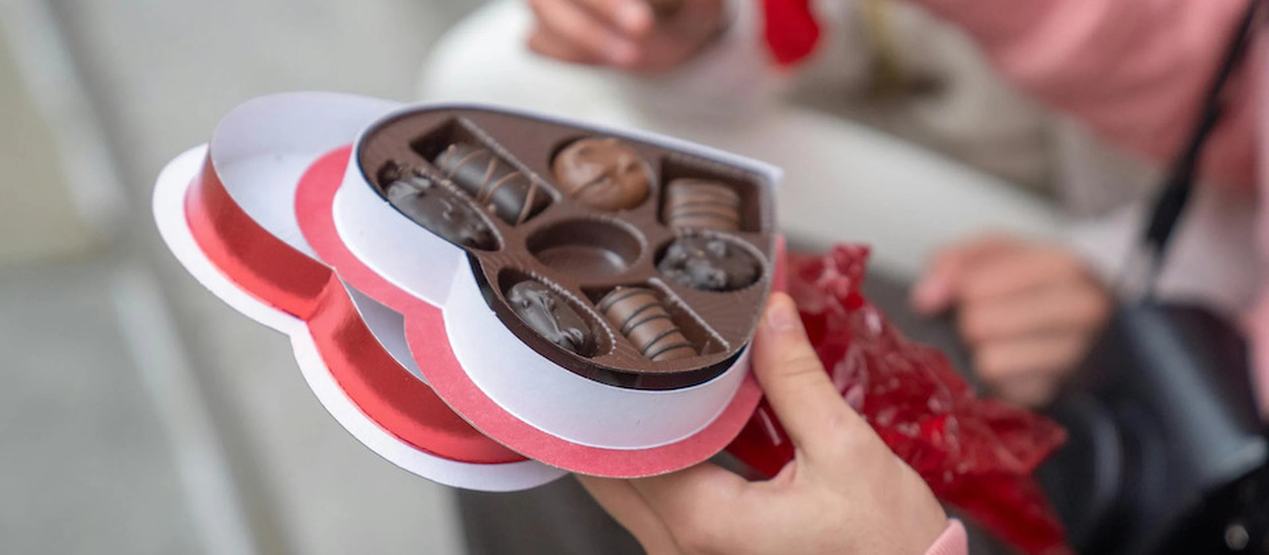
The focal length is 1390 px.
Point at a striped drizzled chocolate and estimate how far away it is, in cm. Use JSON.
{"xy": [492, 181], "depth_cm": 45.9}
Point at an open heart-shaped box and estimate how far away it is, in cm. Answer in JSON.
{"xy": [456, 262], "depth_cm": 42.5}
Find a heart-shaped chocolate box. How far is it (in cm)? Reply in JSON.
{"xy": [586, 235], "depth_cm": 47.7}
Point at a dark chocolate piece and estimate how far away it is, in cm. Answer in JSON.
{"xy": [436, 209], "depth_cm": 43.4}
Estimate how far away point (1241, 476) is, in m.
0.564
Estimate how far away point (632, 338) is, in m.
0.429
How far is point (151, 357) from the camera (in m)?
0.683
